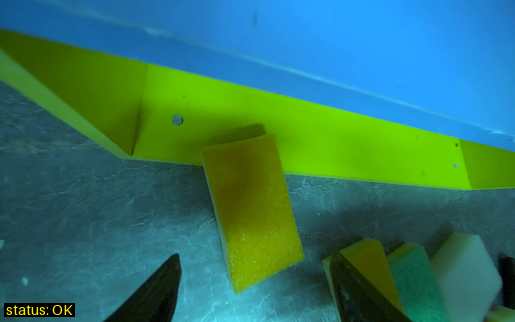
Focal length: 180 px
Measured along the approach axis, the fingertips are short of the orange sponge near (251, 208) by 6.6 centimetres.
